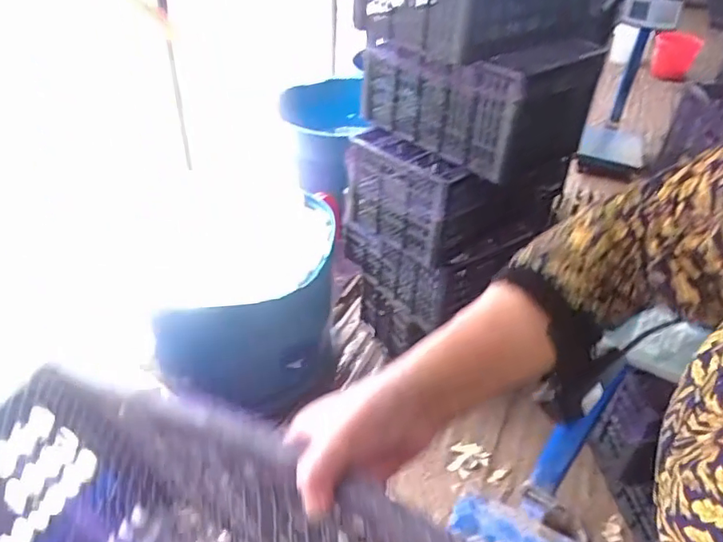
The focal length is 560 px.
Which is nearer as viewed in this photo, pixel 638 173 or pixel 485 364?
pixel 485 364

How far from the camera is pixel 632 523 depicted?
1.228 m

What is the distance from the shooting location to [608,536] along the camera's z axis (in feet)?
4.013

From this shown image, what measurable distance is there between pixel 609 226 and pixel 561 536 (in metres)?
0.989

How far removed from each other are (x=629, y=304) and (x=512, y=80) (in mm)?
713

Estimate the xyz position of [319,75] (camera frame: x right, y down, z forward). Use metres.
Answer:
(-0.151, -0.703, 2.014)

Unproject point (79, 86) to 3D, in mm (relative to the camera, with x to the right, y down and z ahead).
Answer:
(-527, -345, 1048)

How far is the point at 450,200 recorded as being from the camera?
1.103 meters

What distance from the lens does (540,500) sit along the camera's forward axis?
1.195 meters

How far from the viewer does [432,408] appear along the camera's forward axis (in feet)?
1.154

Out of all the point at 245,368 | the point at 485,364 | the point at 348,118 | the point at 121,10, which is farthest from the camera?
the point at 348,118

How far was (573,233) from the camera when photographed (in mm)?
384

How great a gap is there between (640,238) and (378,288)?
114.4cm

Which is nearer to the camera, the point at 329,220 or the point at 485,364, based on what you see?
the point at 485,364

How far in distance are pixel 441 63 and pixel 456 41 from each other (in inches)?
2.70

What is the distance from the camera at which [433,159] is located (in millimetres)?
1183

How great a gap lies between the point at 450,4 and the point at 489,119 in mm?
219

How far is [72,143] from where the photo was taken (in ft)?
4.014

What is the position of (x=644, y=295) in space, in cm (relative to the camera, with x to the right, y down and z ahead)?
(18.4, 1.6, 36.4)

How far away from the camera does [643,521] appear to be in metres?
1.206

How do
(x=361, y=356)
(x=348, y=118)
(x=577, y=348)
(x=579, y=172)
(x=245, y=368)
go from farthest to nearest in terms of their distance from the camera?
(x=579, y=172)
(x=348, y=118)
(x=361, y=356)
(x=245, y=368)
(x=577, y=348)

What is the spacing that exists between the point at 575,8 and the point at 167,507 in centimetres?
113.1
